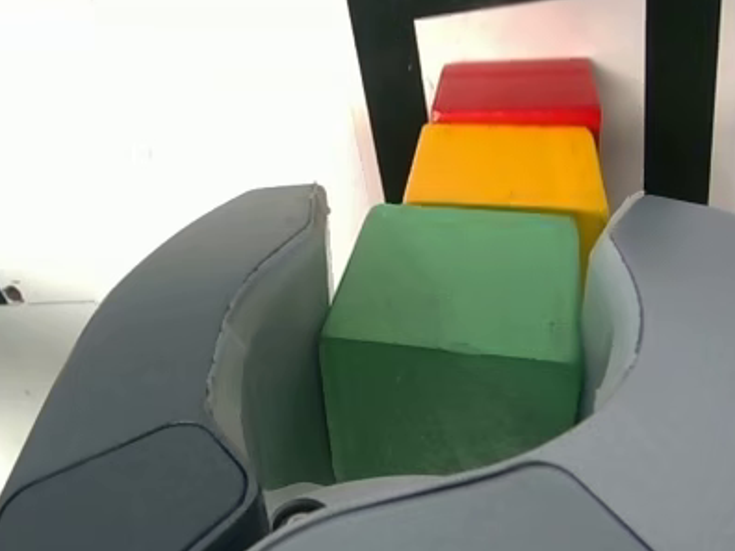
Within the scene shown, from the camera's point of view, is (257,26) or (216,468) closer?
(216,468)

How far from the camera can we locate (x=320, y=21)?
8.20 inches

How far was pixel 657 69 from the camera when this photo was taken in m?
0.20

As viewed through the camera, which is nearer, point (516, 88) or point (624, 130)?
point (516, 88)

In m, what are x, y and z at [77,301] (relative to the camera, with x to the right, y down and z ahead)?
(-0.118, 0.010, 0.289)

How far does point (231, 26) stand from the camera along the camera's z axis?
21.4 centimetres

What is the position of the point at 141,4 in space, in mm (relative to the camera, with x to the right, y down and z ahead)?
(-68, -82, 214)

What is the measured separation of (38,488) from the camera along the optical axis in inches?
2.71

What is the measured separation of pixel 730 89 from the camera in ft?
0.66

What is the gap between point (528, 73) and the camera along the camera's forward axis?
0.642 ft

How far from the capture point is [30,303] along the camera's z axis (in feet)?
0.97

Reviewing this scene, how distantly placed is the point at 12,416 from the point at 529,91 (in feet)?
0.94

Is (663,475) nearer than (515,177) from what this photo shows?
Yes

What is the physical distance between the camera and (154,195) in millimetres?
253

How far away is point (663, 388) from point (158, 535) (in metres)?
0.05

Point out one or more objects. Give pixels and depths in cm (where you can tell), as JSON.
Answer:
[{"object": "red cube", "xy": [518, 93], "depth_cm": 18.3}, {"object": "green cube", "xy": [453, 333]}, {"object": "yellow cube", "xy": [507, 171], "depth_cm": 15.6}]

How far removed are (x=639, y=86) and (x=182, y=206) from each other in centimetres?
15.2
